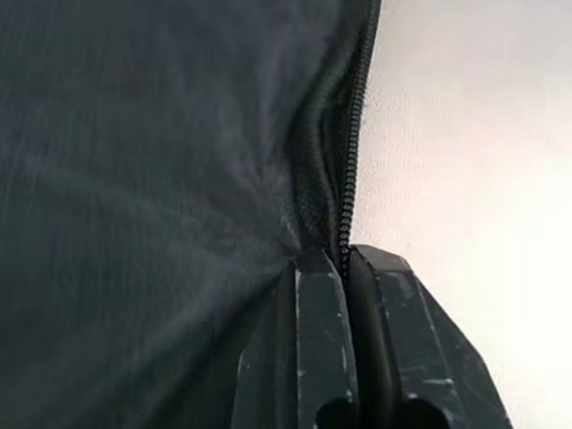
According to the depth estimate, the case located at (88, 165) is 11 centimeters from the camera.
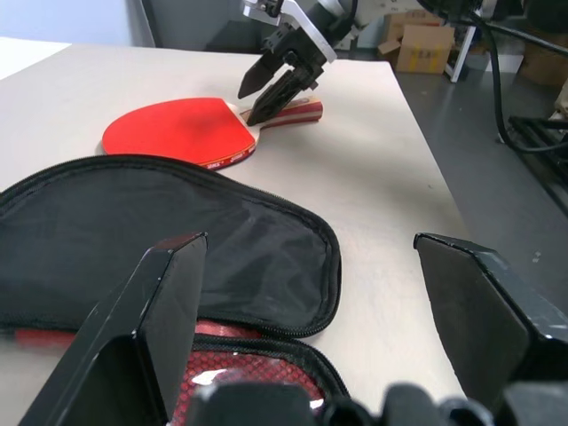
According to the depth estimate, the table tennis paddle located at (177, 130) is 39 centimeters from the camera.
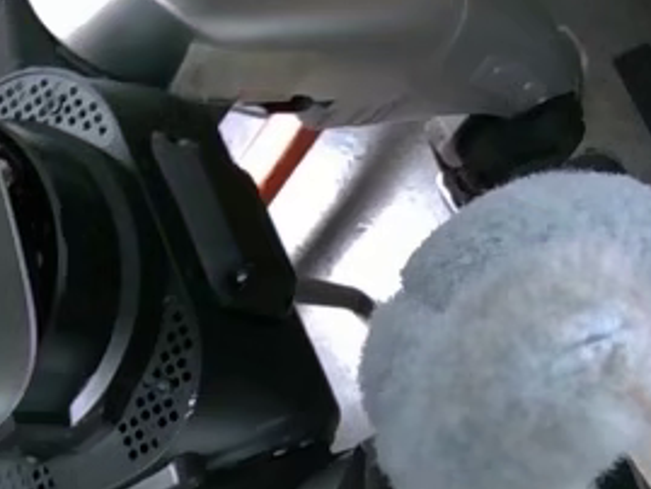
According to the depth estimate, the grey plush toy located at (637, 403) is 7 centimeters from the camera.
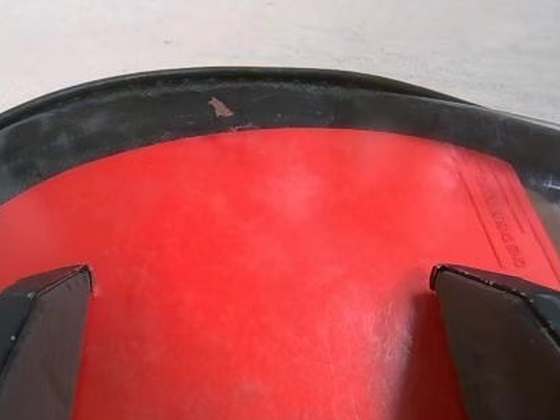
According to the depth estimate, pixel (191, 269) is 11 centimeters from the camera.
